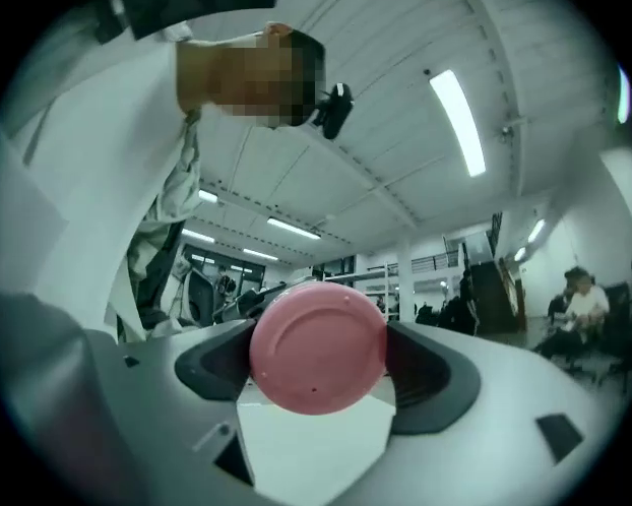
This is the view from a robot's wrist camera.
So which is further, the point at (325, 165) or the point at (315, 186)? The point at (315, 186)
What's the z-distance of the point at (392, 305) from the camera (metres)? Roughly 2.94 metres
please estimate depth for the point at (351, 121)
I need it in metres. Roughly 1.35 metres
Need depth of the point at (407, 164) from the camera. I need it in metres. Roughly 1.70 metres
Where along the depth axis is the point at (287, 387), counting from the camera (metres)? Roughly 0.07 metres
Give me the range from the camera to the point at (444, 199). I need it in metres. Roughly 2.11 metres
